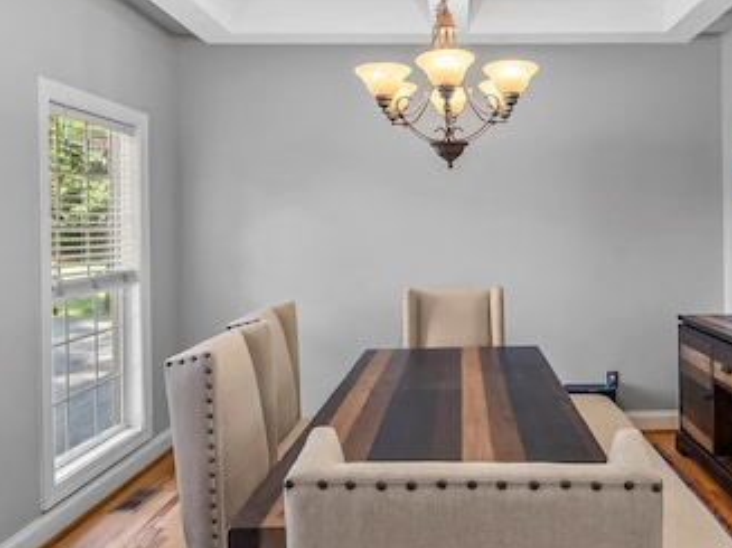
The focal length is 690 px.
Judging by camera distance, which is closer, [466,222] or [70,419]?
[70,419]

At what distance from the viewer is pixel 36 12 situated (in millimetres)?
3048

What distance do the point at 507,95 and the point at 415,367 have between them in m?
1.12

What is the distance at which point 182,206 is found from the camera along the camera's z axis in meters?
4.64

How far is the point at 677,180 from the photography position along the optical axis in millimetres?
4308

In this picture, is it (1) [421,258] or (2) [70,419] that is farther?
(1) [421,258]

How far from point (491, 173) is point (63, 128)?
2454 mm

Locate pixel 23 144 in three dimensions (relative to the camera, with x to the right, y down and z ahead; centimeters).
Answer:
(-139, -55, 299)

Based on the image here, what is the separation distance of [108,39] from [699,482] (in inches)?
150

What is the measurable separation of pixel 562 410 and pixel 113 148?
9.56ft

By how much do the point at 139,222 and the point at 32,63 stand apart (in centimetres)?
121

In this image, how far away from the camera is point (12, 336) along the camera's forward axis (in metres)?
2.99

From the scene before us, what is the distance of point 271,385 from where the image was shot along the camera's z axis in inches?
105

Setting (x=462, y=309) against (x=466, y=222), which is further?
(x=466, y=222)

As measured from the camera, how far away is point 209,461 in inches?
80.1

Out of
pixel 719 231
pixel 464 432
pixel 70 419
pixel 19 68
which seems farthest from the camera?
pixel 719 231

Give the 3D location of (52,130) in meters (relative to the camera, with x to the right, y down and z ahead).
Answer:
(-1.44, -0.68, 3.36)

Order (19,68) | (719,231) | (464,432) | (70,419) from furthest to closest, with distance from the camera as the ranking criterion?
(719,231) > (70,419) > (19,68) > (464,432)

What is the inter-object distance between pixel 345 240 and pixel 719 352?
7.67ft

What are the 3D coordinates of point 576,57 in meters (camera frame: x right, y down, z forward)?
(1.39, -1.43, 4.31)

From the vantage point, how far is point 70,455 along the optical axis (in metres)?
3.59

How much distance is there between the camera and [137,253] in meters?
4.11

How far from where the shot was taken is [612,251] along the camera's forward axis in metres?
4.39
